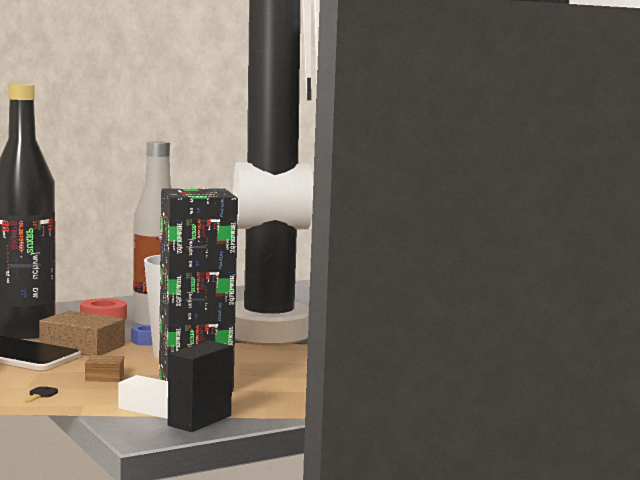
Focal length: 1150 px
If I'm looking through this camera, how far away is the box seen at (197, 270), in meters?
Answer:
1.17 m.
Find the depth of the surface at (148, 351). Report lengths in meters.
Answer:
1.34 m.
Between the surface at (532, 263) and the surface at (240, 331), which is nearer the lens?
Answer:
The surface at (532, 263).
Range to the key seen at (41, 393), in meters?
Answer:
1.16 m.
Which is closer: the block seen at (144, 396), the nut seen at (141, 335)?
Answer:
The block.
Quick one: depth of the surface at (303, 243), in meters?
Answer:
3.93 m.
Guess how far the surface at (296, 335) is from the lens. Report lengths in meters.
Answer:
1.39 m.
What's the 3D distance the surface at (296, 335) to the nut seen at (141, 335), in meters?
Answer:
0.19 m.
